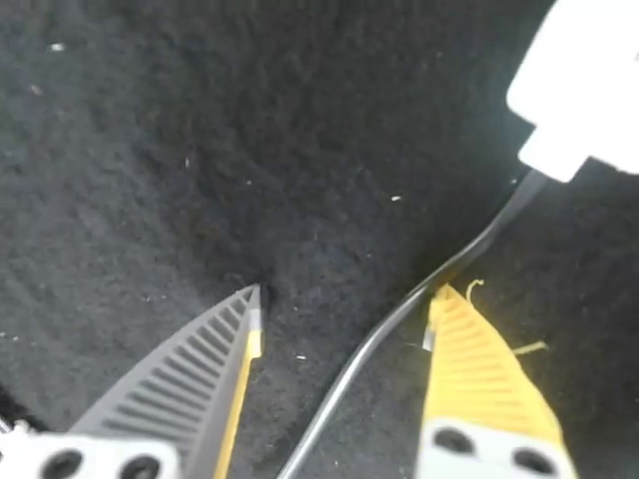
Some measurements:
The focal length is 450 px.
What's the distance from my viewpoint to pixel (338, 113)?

9.9 centimetres

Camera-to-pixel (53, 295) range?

11.5 centimetres

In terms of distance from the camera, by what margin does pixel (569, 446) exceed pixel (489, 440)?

7.0 centimetres

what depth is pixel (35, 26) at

9.1 centimetres

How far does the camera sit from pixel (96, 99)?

9.6 centimetres

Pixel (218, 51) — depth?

9.3 centimetres

